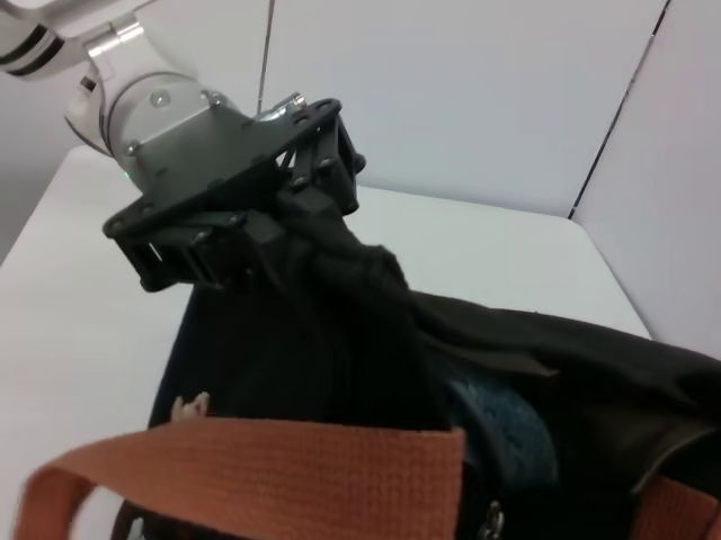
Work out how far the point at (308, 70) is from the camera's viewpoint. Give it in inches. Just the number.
28.6

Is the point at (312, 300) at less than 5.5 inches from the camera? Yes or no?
No.

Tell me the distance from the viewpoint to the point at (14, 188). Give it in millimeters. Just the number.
780

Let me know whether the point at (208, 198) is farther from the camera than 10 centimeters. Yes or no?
Yes.

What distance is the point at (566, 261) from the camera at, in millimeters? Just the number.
766

